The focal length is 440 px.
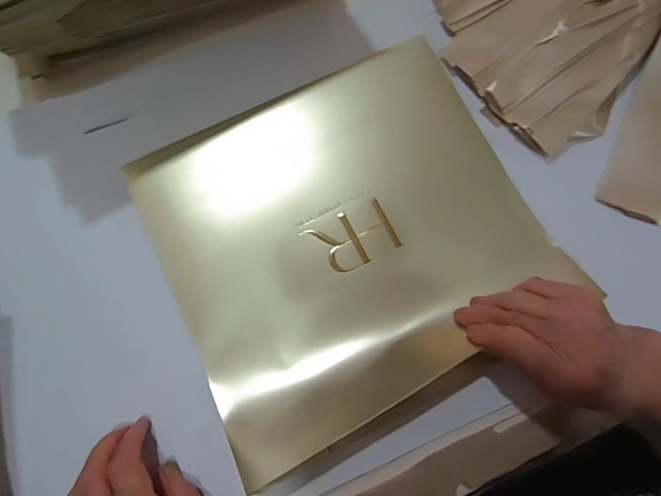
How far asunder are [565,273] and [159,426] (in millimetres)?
402

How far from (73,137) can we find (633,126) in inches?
20.80

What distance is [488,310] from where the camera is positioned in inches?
12.61

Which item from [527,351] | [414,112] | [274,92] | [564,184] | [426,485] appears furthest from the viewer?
[564,184]

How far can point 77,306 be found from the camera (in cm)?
42.1

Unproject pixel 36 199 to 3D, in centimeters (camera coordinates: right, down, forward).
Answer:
(-27.7, -4.5, 42.4)

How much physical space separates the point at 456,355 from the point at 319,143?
217 millimetres

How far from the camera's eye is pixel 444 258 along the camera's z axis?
1.222 feet

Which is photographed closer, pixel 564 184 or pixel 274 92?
pixel 274 92

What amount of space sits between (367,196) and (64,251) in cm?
29.2

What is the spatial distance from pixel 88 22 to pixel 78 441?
0.367m

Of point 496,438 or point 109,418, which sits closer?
point 496,438

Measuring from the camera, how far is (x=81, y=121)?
1.397ft

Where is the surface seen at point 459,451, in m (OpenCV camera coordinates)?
(0.098, 0.153, 0.328)

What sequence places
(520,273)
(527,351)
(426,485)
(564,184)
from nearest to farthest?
(527,351)
(426,485)
(520,273)
(564,184)

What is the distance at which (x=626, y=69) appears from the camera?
1.322 ft

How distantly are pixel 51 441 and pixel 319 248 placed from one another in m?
0.269

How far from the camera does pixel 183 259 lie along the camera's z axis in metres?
0.366

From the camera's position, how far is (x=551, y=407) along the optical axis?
325 millimetres

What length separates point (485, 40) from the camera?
0.421 m

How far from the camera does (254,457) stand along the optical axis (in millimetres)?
309

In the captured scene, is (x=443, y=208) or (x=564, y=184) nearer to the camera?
(x=443, y=208)

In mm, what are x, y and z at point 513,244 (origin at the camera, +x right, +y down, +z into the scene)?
(155, -3, 367)
